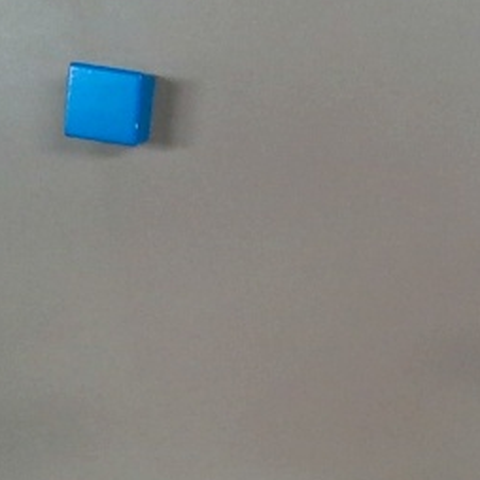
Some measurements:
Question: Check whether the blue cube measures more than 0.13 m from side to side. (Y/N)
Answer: N

